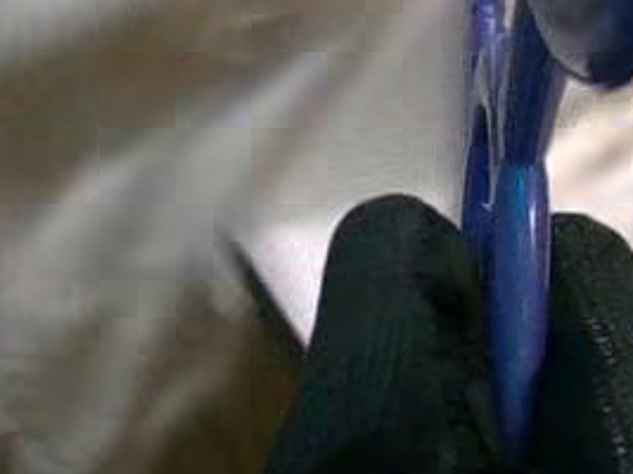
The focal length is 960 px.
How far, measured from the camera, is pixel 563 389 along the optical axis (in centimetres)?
6.9

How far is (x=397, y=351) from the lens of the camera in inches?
2.74

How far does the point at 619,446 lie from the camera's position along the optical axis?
62 millimetres

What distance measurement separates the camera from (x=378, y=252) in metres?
0.08

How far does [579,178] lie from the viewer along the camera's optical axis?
0.37 meters

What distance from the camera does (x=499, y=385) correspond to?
0.07 metres

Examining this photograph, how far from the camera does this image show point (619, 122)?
39.9 cm

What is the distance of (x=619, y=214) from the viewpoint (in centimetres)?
36.1

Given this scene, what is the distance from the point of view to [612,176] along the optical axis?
0.37m

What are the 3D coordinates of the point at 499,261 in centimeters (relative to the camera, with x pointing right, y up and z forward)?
(1.5, -0.2, 7.8)
